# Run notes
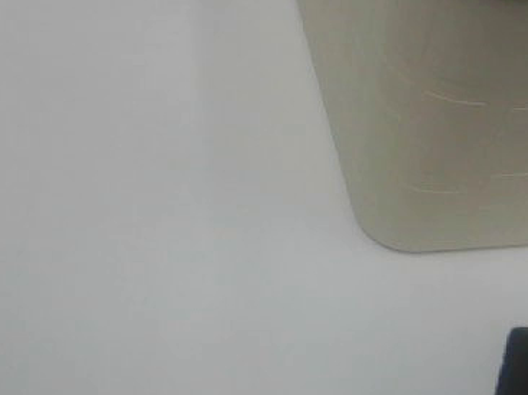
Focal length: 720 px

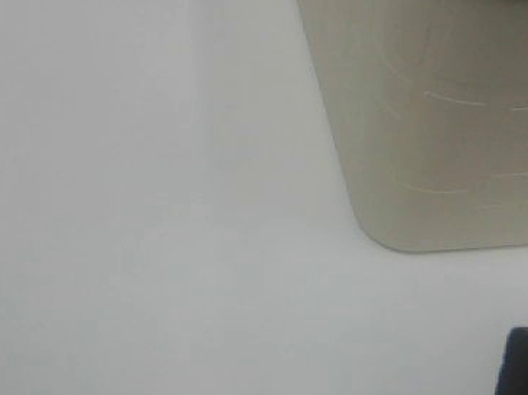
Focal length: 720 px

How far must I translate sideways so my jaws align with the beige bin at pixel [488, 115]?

right: 12.6 cm

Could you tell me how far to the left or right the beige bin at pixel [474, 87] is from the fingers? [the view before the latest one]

right: 11.4 cm

